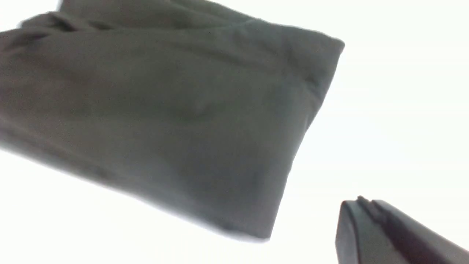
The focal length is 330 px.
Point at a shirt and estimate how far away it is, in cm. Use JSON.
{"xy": [165, 110], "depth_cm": 31.9}
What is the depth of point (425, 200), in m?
0.326
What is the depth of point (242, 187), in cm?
29.3
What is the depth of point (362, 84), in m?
0.363
